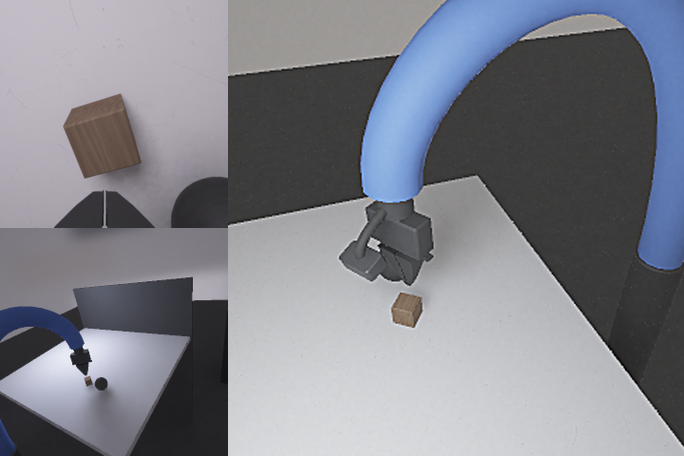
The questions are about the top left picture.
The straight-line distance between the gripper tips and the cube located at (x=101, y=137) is 3.4 centimetres.
